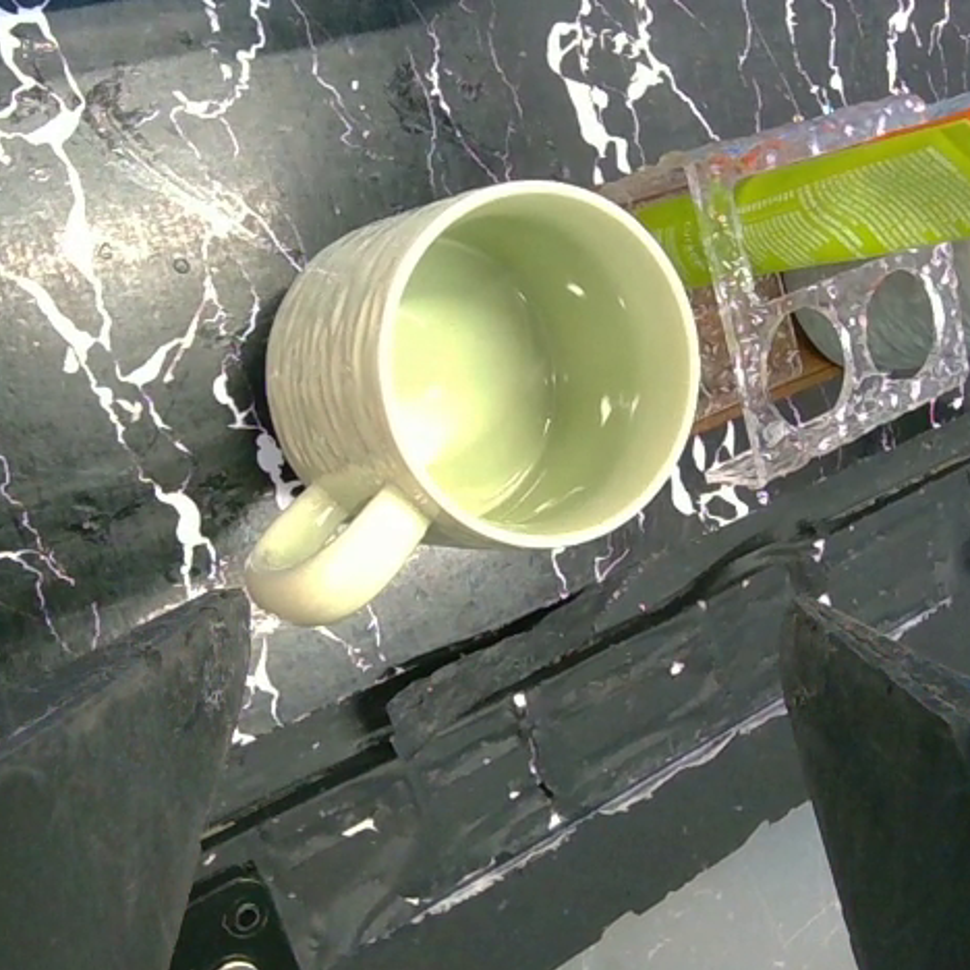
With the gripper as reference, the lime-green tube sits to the right.
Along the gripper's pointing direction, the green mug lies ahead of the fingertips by fifteen centimetres.
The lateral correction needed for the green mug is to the left.
